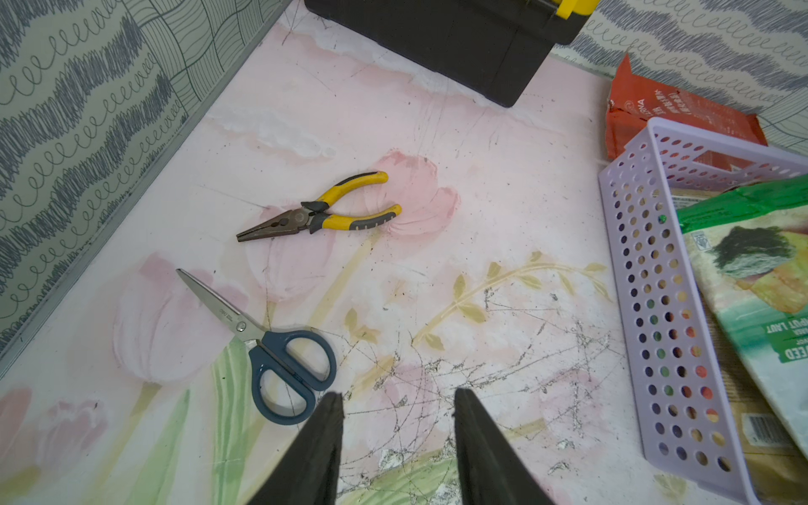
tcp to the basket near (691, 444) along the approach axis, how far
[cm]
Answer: about 7.1 cm
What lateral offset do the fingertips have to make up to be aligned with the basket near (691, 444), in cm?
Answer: 23.2 cm to the right
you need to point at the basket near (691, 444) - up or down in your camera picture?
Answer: down
